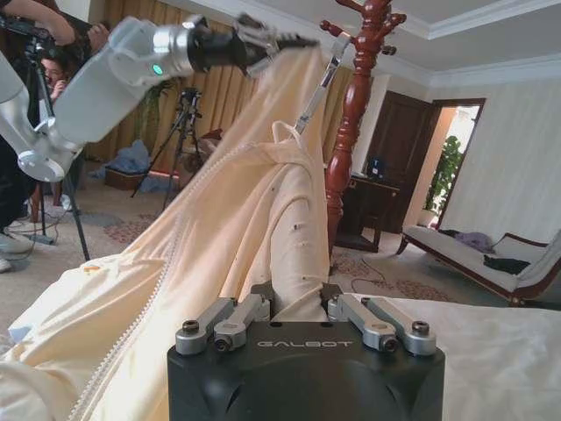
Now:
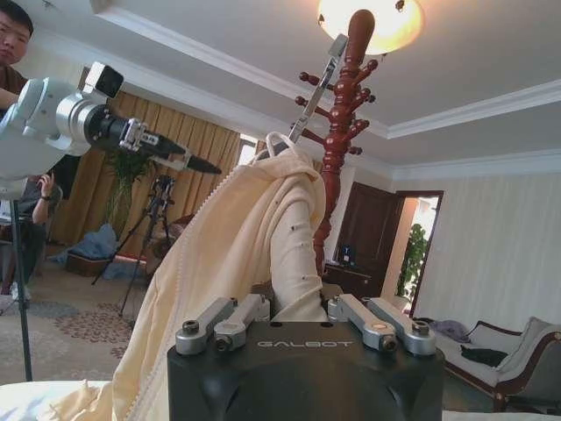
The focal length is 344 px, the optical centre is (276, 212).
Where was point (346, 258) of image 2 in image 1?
[375, 171]
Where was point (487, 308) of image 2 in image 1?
[517, 221]
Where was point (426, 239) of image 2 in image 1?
[461, 152]
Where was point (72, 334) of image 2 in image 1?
[120, 240]
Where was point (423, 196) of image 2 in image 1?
[462, 105]
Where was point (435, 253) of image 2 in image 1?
[468, 166]
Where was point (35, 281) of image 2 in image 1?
[81, 195]
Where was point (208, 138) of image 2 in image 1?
hidden
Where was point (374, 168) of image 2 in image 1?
[411, 75]
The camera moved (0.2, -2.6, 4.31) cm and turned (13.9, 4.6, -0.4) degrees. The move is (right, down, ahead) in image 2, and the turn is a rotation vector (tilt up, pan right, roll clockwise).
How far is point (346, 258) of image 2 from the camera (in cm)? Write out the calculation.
Match in image 1: (375, 171)
Lens distortion: small
With the camera's turn undone = (375, 171) rotated by (-13.9, -4.6, 0.4) degrees = (346, 255)
Disparity in y = 255 - 258 = -3 px, too small to triangulate
Depth ≈ 393.6 cm
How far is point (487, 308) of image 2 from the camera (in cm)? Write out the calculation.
Match in image 1: (517, 221)
Lens distortion: small
With the camera's turn undone = (517, 221) rotated by (-13.9, -4.6, 0.4) degrees = (485, 306)
Disparity in x = 485 - 487 = -2 px, too small to triangulate
Depth ≈ 366.3 cm
